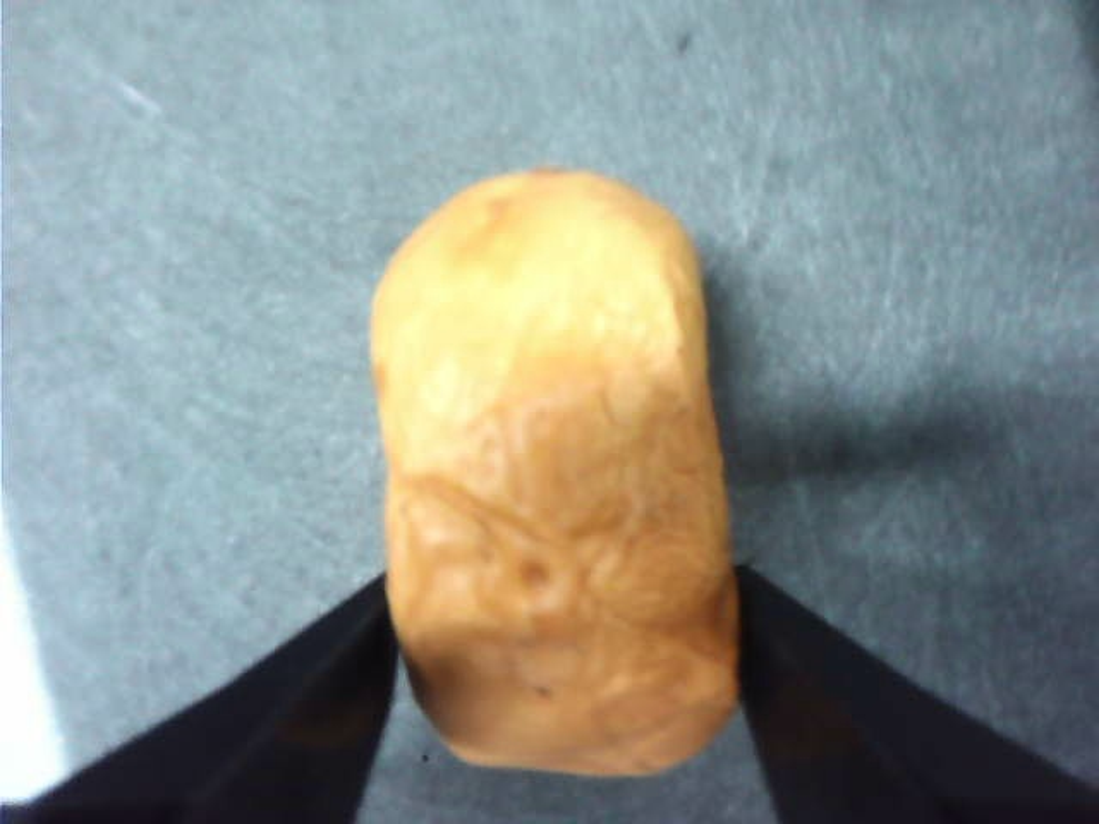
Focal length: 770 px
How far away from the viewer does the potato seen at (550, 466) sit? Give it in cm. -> 9.3 centimeters.
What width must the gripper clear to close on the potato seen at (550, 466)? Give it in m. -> 0.044 meters.
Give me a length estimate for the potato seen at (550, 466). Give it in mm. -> 81 millimeters.
